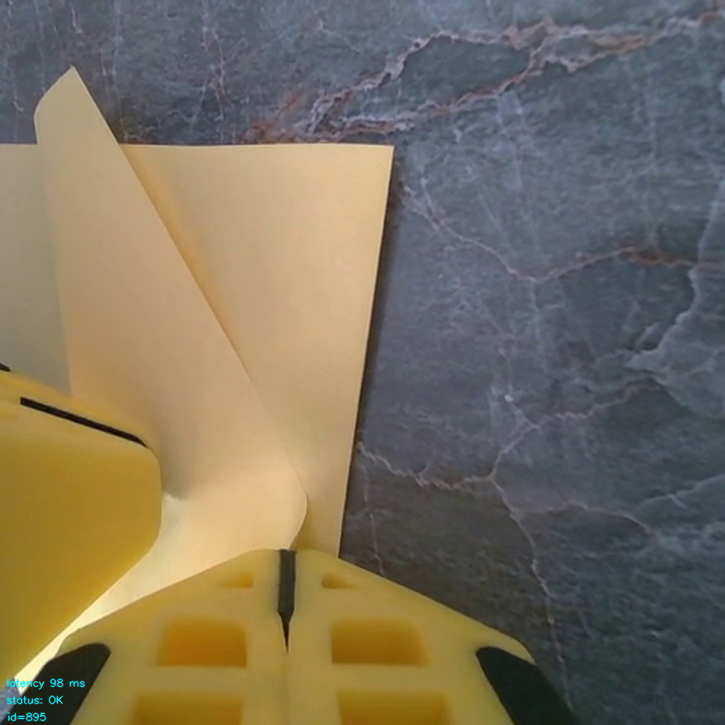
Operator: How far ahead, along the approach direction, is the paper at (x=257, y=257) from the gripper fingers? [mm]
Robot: 24 millimeters
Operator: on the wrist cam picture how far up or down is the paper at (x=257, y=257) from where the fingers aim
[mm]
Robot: up 45 millimeters
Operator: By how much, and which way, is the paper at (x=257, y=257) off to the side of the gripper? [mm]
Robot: left 6 millimeters
